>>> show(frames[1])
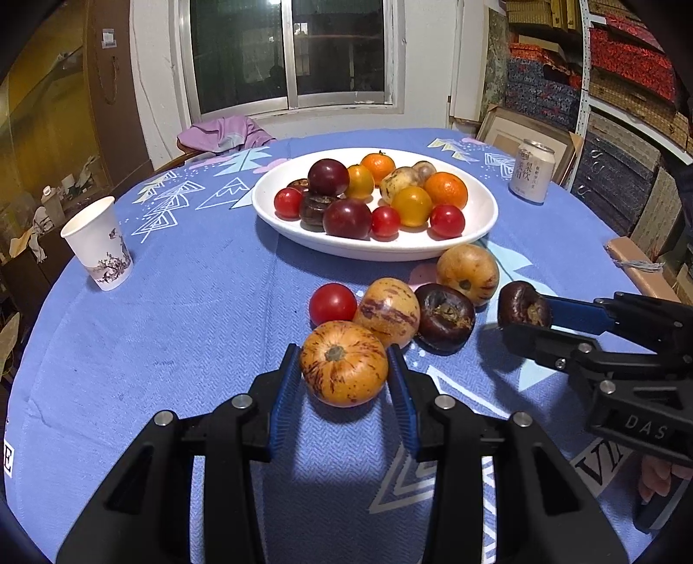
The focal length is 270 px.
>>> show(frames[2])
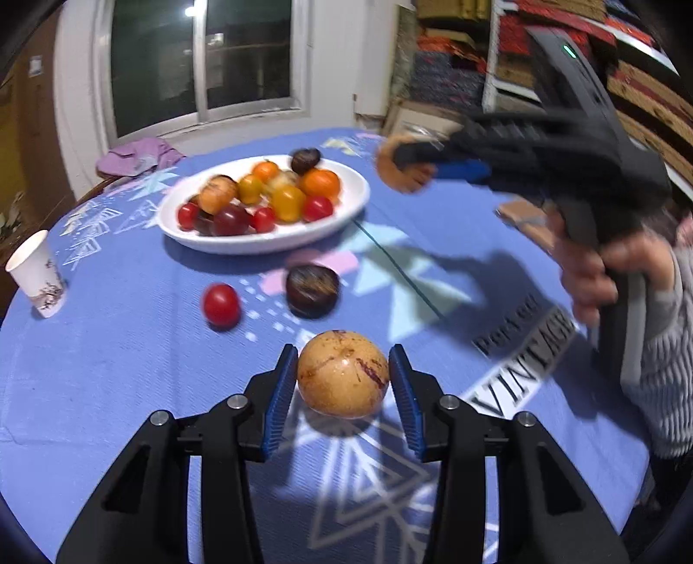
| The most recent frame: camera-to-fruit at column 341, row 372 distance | 108 millimeters |
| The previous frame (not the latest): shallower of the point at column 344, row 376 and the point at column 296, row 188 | the point at column 344, row 376 |
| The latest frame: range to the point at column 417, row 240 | 280 millimeters |
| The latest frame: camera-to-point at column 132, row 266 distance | 230 millimeters |
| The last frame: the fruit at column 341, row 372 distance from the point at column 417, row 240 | 209 millimeters |
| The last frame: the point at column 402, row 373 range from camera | 98 millimeters |
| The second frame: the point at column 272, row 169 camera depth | 324 millimeters |
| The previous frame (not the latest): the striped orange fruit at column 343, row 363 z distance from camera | 103 millimeters |
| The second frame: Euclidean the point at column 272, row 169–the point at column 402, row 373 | 318 millimeters |
